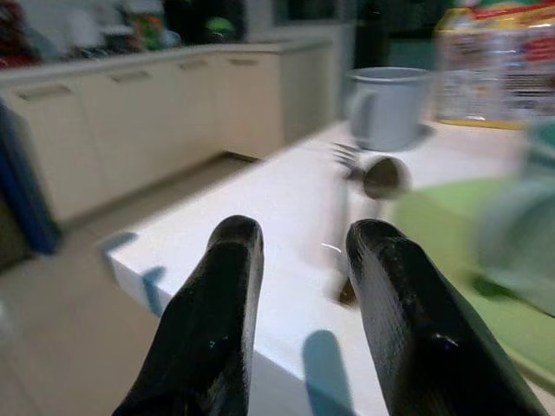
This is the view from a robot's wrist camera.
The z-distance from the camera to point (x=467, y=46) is 42.4 cm.
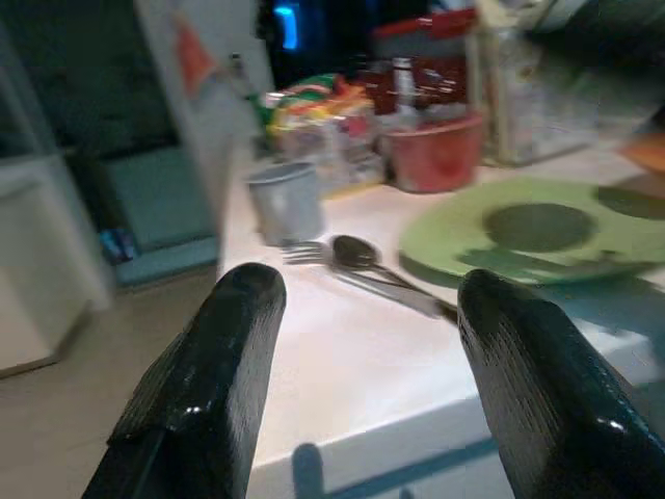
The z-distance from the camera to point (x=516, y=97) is 54.1 cm.
